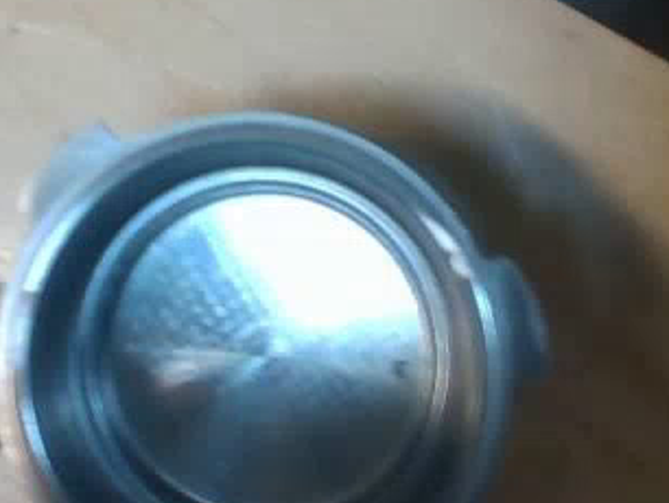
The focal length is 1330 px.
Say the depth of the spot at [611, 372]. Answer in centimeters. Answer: The spot at [611, 372] sits about 18.6 centimeters away.
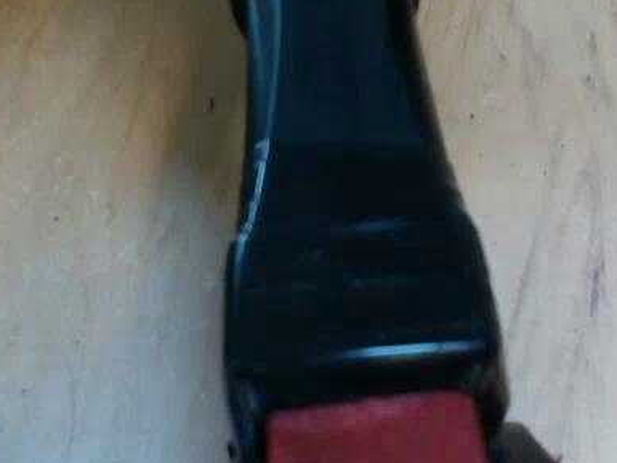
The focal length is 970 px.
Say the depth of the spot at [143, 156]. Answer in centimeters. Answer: The spot at [143, 156] sits about 26.8 centimeters away.
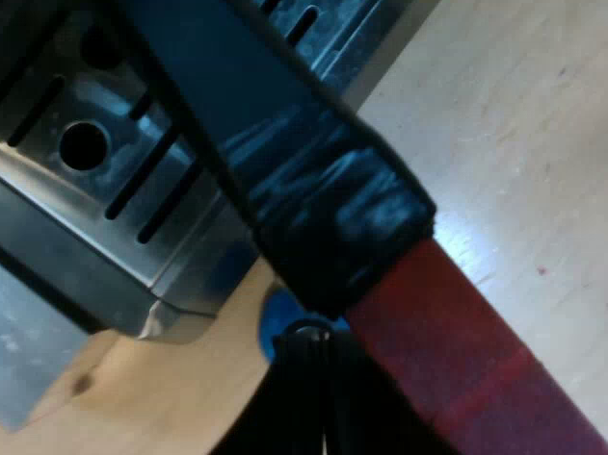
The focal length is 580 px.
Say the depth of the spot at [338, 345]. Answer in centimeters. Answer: The spot at [338, 345] sits about 10.4 centimeters away.
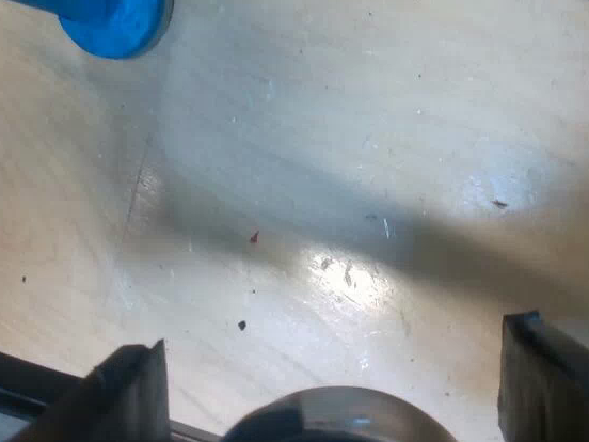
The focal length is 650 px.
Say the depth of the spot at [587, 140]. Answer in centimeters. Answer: The spot at [587, 140] sits about 21.3 centimeters away.
